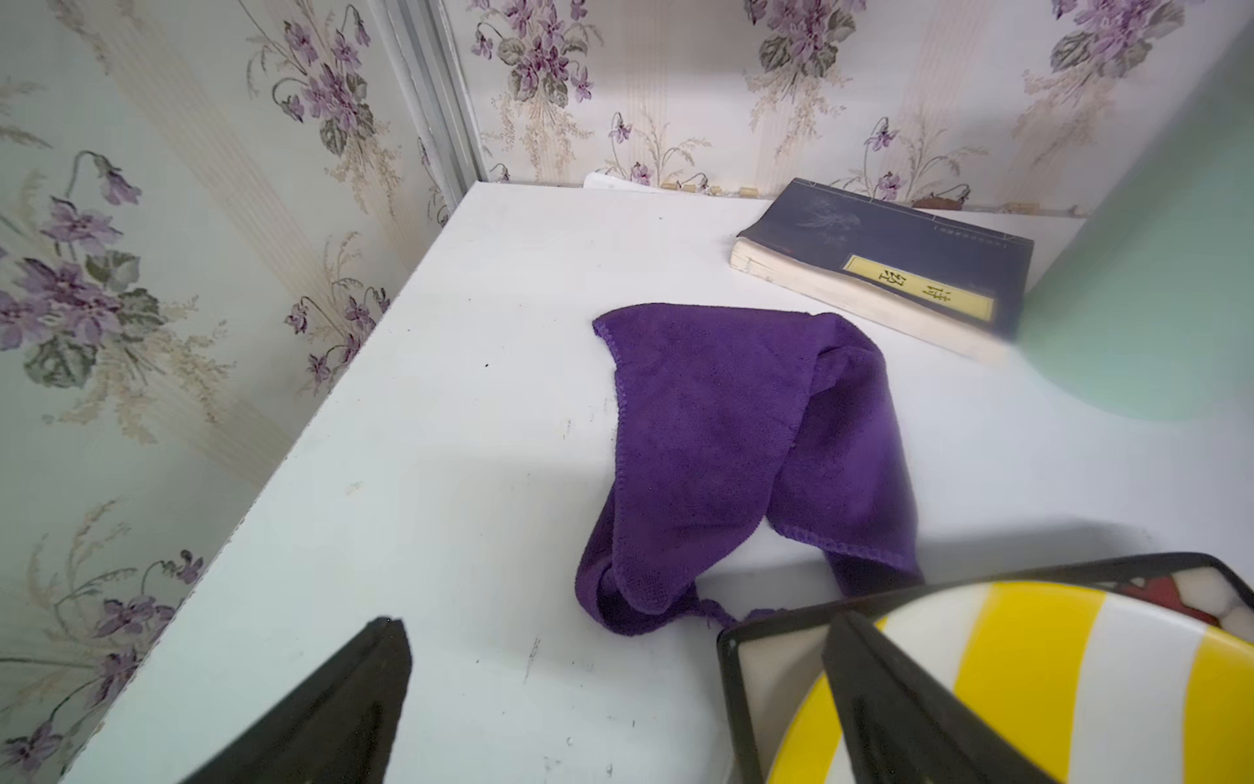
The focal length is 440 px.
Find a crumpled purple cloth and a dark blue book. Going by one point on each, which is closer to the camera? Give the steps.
Crumpled purple cloth: at (740, 434), depth ~ 24.4 cm
Dark blue book: at (887, 259), depth ~ 32.2 cm
Comparison: 24.4 < 32.2
Closer to the camera: crumpled purple cloth
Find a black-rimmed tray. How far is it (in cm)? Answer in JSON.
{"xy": [726, 668], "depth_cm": 17.3}
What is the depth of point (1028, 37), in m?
0.32
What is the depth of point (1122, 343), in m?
0.23
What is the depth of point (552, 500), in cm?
24.9
